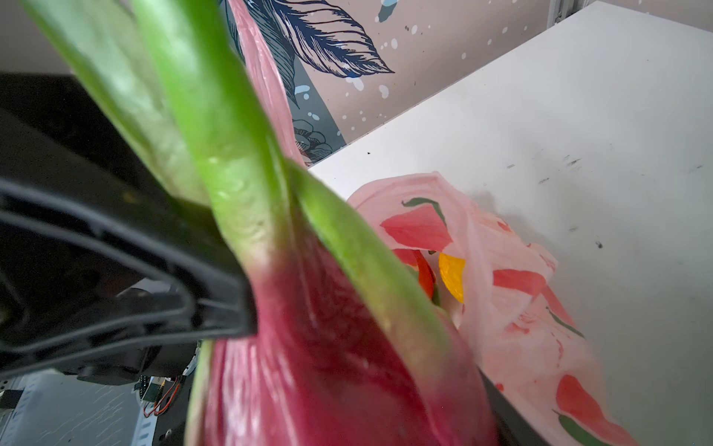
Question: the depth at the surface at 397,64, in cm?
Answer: About 46.7 centimetres.

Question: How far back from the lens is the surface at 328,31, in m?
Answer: About 0.406 metres.

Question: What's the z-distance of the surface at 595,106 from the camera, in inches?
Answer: About 12.3 inches.

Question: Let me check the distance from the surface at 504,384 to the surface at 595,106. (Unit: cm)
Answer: About 34.2 centimetres.

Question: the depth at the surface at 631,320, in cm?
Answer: About 20.5 centimetres.

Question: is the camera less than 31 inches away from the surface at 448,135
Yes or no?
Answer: Yes.

